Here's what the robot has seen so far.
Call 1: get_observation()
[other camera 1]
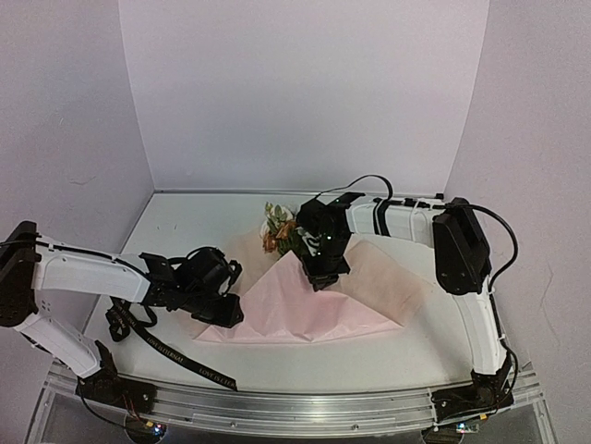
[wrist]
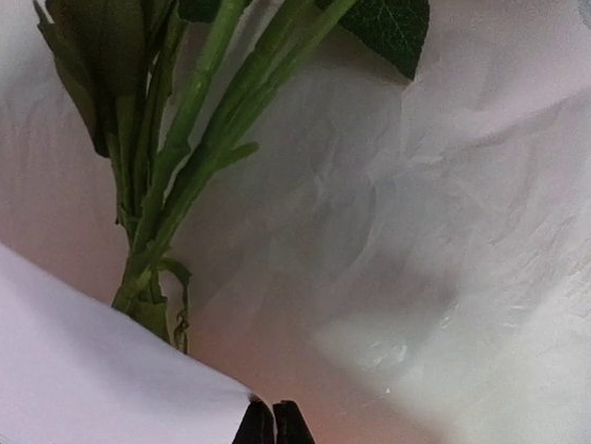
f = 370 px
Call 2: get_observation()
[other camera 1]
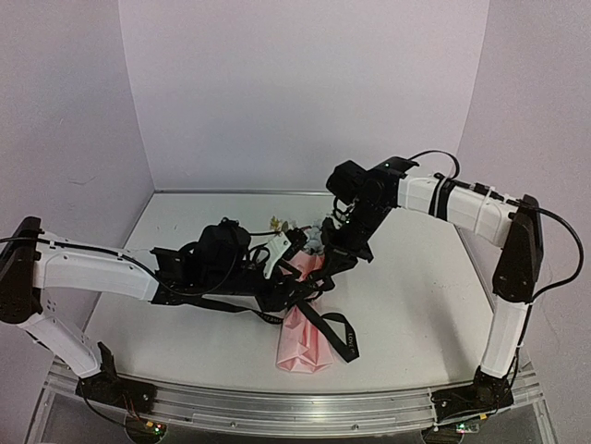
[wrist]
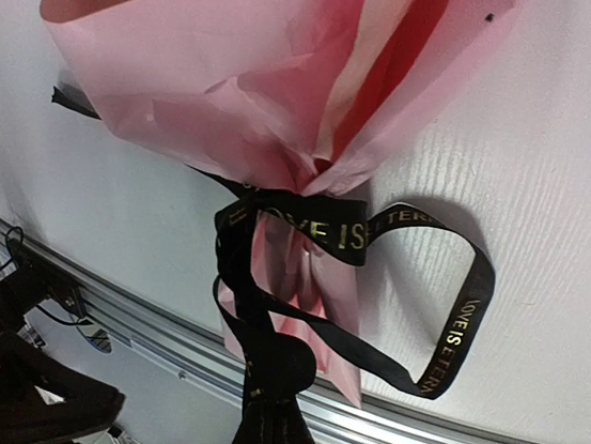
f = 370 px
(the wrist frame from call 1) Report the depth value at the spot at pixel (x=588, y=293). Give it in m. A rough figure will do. ~0.10 metres.
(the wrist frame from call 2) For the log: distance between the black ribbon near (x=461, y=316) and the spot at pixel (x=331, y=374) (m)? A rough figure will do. ~0.10 metres.
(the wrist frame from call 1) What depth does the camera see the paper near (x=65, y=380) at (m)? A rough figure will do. ~0.13 metres.
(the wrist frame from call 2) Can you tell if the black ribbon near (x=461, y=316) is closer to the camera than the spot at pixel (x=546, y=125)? No.
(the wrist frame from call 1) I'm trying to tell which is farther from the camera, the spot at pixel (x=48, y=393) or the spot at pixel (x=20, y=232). The spot at pixel (x=48, y=393).
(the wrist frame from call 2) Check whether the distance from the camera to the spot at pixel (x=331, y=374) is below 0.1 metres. No.
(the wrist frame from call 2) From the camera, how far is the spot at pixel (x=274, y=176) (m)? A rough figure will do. ~0.16 metres.
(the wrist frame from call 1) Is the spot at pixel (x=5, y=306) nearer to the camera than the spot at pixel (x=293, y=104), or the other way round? The spot at pixel (x=293, y=104).
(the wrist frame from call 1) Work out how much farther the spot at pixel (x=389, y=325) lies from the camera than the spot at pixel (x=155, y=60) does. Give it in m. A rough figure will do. ~0.04 metres.
